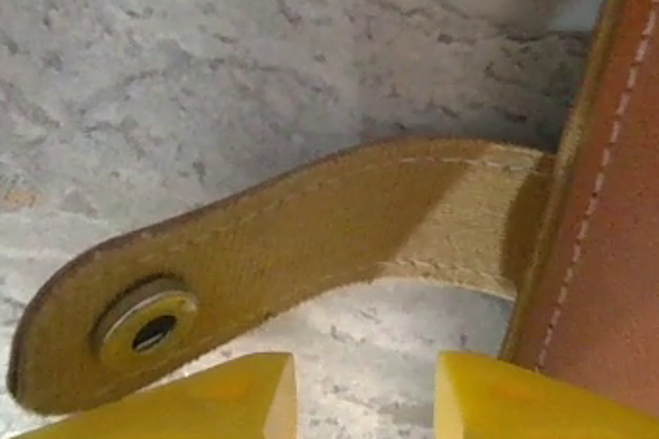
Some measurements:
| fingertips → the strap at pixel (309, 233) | 2.3 centimeters. |
